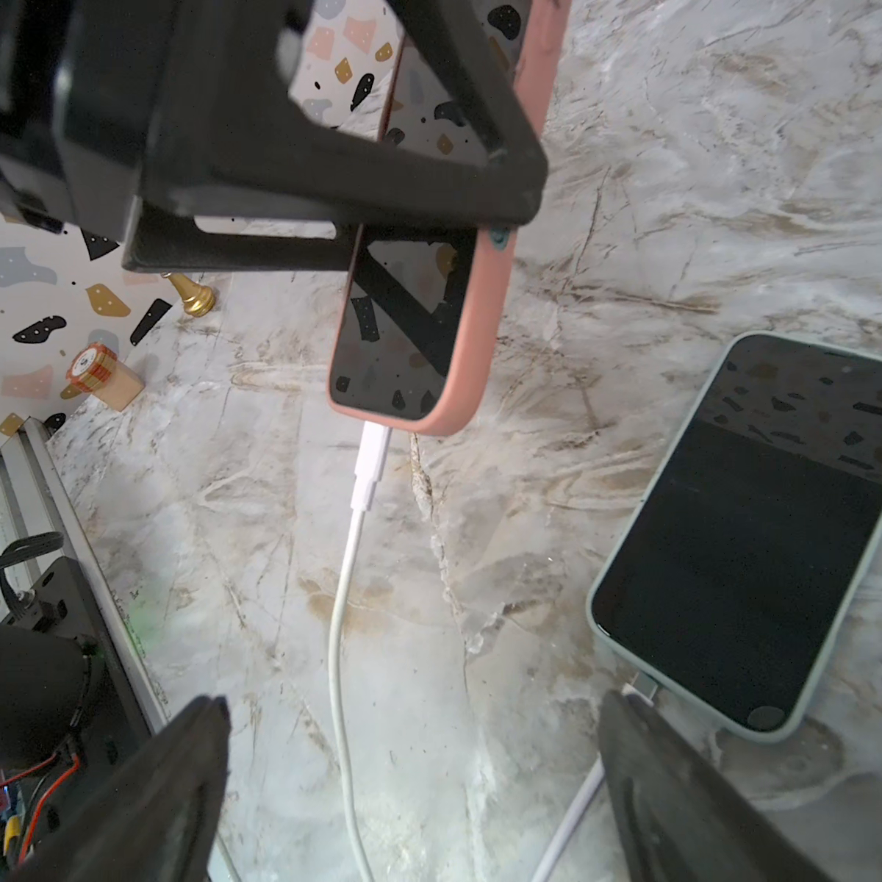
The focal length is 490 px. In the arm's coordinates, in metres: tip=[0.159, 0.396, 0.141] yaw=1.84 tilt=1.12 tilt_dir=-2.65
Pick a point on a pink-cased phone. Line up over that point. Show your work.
Pink-cased phone: pixel (490, 270)
Where the gripper would land: (555, 766)
Error right in the picture ≈ 0.028 m (measured parallel to the ground, though from here the point appears left of the landing spot)
Error up in the picture ≈ 0.079 m
Picture right, in the arm's axes = (cos(yaw), sin(yaw)) = (cos(1.84), sin(1.84)) = (-0.266, 0.964)
Picture up, in the arm's axes = (-sin(yaw), cos(yaw)) = (-0.964, -0.266)
Move = error right × picture right + error up × picture up = 0.028 × (-0.266, 0.964) + 0.079 × (-0.964, -0.266) = (-0.084, 0.006) m
Target = tip + move = (0.159, 0.396) + (-0.084, 0.006) = (0.075, 0.402) m
Distance to move = √((-0.084)² + 0.006²) = 0.084 m
Lined up already (within 0.02 m)? 0.084 ≥ 0.02, so no
